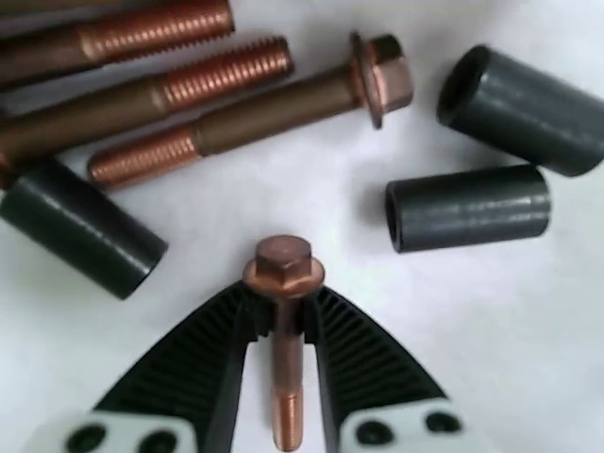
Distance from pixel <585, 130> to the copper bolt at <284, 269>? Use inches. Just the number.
2.9
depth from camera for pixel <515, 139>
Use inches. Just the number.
3.7
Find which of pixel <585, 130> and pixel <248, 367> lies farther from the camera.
pixel <248, 367>
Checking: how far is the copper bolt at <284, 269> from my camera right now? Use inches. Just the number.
4.1
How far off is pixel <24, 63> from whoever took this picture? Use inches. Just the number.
3.6
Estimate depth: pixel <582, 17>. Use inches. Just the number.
3.9
